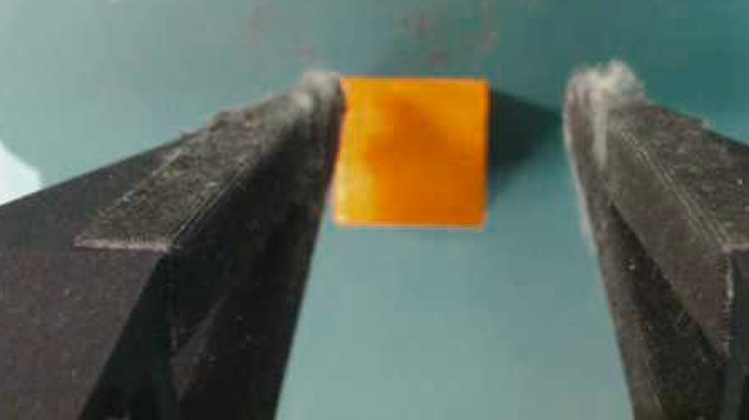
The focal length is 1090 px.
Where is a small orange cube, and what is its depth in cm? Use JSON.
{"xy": [414, 149], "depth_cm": 17.8}
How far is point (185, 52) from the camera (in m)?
0.20
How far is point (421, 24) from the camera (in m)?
0.20
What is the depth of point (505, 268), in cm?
20.1
